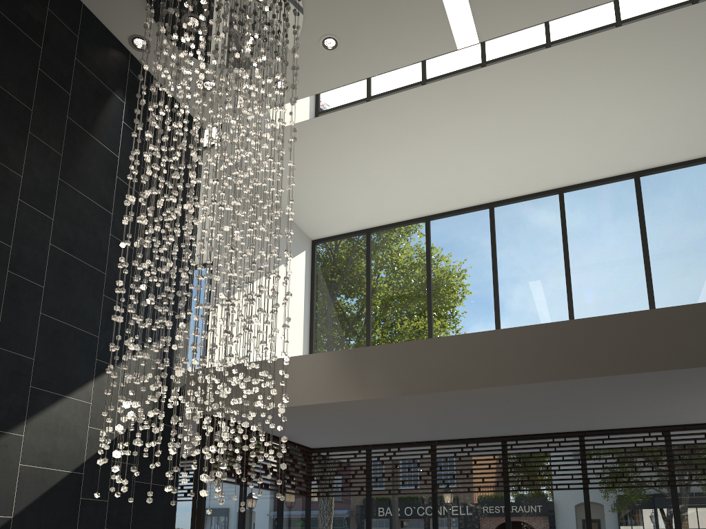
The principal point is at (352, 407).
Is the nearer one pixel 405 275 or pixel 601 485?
pixel 601 485

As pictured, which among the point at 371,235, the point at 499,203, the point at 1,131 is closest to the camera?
the point at 1,131

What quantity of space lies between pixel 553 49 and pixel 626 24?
61cm

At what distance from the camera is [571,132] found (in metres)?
6.51

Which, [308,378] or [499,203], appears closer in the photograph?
[308,378]

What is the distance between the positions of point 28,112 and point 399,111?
3.53 metres

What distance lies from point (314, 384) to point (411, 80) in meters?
3.12

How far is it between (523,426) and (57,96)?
17.3 feet

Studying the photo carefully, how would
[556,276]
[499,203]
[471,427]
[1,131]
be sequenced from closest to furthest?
[1,131], [471,427], [556,276], [499,203]

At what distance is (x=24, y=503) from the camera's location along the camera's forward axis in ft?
13.4

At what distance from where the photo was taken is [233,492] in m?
6.41

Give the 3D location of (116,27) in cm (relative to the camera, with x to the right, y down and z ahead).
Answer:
(-208, -334, 523)

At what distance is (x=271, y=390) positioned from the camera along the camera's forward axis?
400 centimetres

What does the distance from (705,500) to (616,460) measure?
0.93 m

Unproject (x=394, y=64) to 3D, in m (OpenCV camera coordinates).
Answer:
(0.39, -3.24, 5.61)

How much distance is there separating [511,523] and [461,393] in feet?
7.98

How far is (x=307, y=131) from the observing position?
21.4 ft

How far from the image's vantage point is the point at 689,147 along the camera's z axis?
6738mm

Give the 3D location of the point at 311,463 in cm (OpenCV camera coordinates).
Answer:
(-55, 76, 795)

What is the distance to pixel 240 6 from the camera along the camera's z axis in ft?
16.4

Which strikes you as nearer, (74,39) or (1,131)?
(1,131)

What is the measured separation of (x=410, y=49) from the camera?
17.8 feet

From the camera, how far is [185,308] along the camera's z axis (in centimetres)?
591
